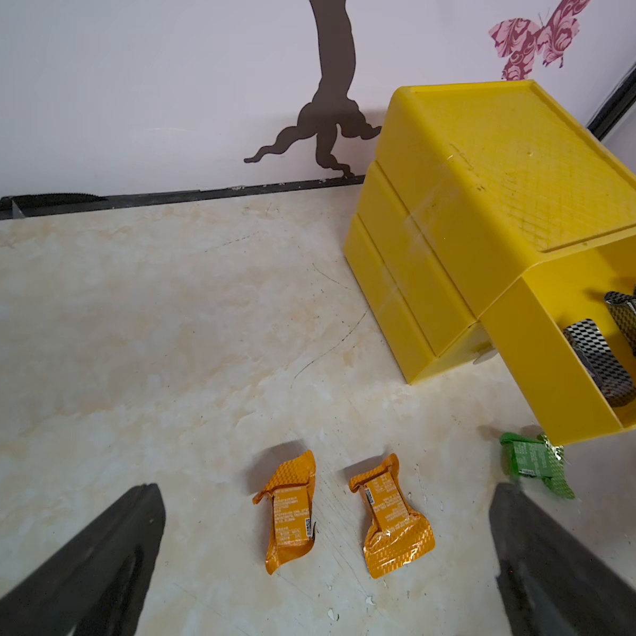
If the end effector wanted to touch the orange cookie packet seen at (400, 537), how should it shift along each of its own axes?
7.9 cm to the right / 24.9 cm down / 14.5 cm forward
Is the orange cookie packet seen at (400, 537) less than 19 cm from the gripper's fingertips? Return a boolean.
False
